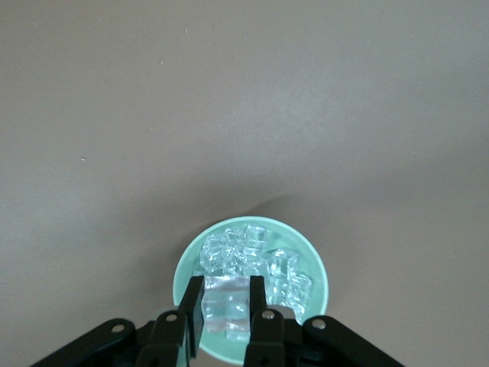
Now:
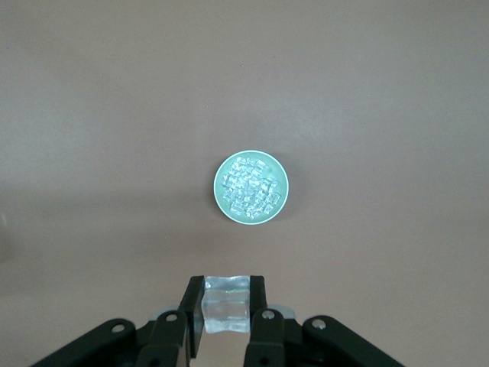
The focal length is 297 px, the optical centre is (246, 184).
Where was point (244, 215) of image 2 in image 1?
hidden
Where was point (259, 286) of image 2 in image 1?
on the gripper
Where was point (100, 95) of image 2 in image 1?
out of view
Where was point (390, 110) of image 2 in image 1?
[462, 51]
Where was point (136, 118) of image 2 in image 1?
[6, 223]
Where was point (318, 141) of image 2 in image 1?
[347, 154]
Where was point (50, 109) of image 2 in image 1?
out of view
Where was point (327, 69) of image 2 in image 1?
[318, 16]
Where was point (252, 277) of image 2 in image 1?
on the gripper
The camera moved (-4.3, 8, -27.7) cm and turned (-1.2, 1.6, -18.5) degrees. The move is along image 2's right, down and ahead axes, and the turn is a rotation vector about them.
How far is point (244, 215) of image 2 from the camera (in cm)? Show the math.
Match in image 1: hidden, so can't triangulate
Estimated depth ~ 56.6 cm
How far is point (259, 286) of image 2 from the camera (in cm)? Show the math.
Match in image 1: it moves with the camera, so can't triangulate
Estimated depth ~ 14.5 cm
